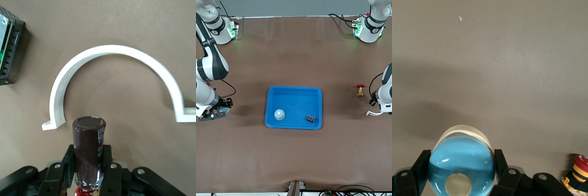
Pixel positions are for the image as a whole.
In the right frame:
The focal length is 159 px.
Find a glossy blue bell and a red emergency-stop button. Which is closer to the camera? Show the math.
Glossy blue bell: at (461, 165), depth: about 12.1 cm
Red emergency-stop button: at (585, 165), depth: about 26.8 cm
Compare the depths: 12.1 < 26.8
Closer to the camera: glossy blue bell
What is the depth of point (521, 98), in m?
0.27
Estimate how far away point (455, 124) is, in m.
0.28
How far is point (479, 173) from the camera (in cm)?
12.2
